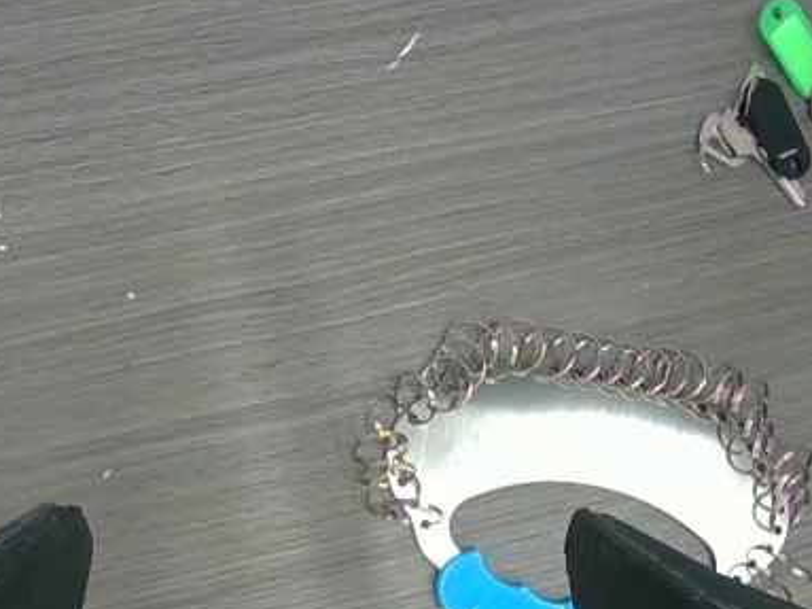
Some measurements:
Which word, right or left, makes 'the black-tagged key at <770, 119> is not to the ___ of the gripper' false from the camera's view? Right.
With sorted(objs, key=lambda o: o.x), would the green-tagged key at <793, 41> appear after or before a detection at the image's centre column? After.
